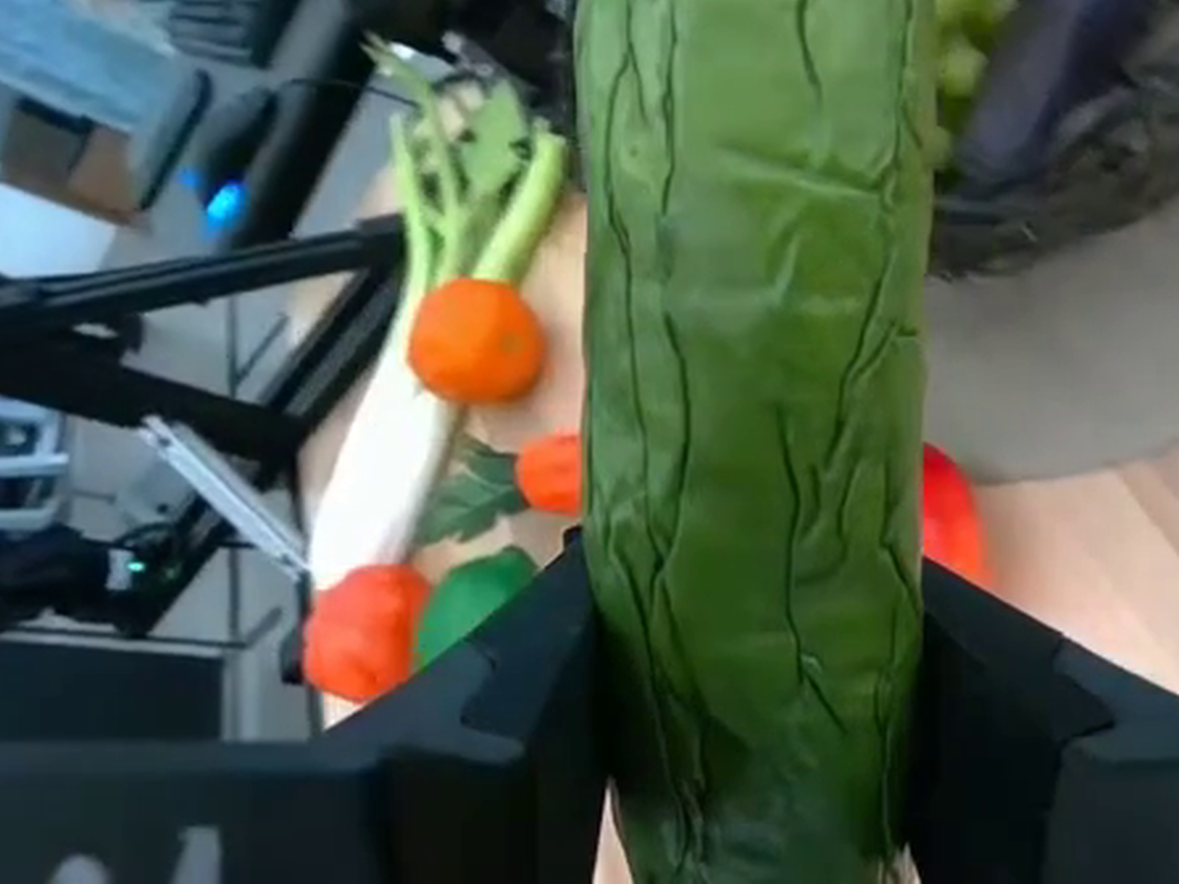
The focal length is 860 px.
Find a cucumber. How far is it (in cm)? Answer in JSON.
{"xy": [751, 385], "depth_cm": 7.1}
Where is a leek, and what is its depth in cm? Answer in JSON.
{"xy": [382, 459], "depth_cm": 50.3}
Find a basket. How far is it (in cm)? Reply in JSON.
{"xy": [1146, 96], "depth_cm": 18.4}
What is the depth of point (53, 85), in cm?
404.5
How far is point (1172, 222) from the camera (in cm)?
27.2
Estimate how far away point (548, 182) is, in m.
0.50
